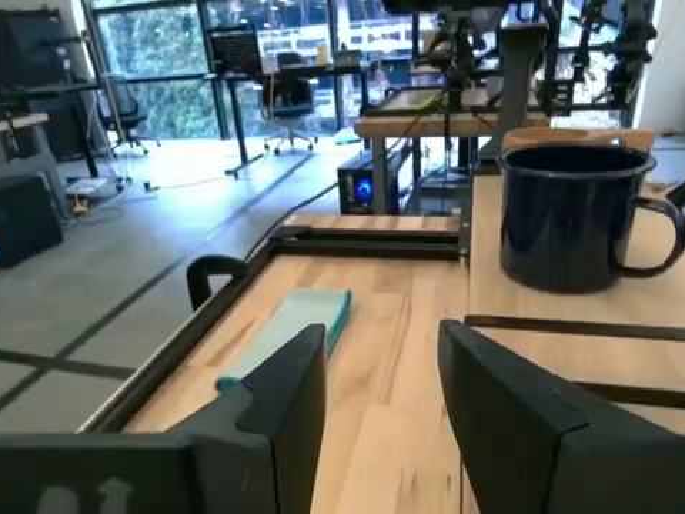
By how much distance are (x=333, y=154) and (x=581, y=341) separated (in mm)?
4837

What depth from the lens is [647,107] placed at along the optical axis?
434.5cm

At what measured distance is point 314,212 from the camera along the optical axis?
3376 millimetres

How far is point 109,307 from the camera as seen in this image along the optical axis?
2.34 meters

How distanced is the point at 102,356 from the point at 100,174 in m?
3.13

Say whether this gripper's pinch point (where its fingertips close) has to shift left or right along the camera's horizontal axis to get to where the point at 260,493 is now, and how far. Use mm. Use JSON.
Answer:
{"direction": "left", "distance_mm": 18}

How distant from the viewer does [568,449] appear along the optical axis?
5.6 cm

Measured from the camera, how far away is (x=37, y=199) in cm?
301.4

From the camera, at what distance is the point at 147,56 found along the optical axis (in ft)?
15.88

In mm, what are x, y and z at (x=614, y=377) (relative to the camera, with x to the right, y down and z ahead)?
(149, 66, 252)

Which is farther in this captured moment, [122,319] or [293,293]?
[122,319]

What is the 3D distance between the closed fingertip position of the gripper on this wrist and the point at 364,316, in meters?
0.49

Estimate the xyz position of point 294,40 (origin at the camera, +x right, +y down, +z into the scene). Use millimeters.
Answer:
(-457, -2054, 4392)

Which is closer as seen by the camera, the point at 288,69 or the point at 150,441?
the point at 150,441

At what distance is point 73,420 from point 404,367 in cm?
158.2

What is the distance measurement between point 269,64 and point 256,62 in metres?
0.15

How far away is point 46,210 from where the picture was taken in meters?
3.08

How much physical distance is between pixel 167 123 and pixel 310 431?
5706 mm

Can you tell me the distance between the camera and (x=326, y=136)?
520.2cm

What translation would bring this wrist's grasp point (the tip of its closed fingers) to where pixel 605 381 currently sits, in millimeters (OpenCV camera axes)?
(134, 48, 141)

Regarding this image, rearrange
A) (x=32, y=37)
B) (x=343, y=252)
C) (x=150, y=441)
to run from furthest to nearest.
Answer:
1. (x=32, y=37)
2. (x=343, y=252)
3. (x=150, y=441)

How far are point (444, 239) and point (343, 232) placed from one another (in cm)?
17.3

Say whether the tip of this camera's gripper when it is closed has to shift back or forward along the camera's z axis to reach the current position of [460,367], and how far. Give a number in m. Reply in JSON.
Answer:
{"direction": "back", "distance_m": 0.019}

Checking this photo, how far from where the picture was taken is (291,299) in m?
0.62

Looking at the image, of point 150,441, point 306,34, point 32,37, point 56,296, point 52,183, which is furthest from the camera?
point 306,34

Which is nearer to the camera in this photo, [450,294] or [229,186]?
[450,294]

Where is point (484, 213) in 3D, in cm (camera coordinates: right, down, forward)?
(15.1, -4.6, 49.6)
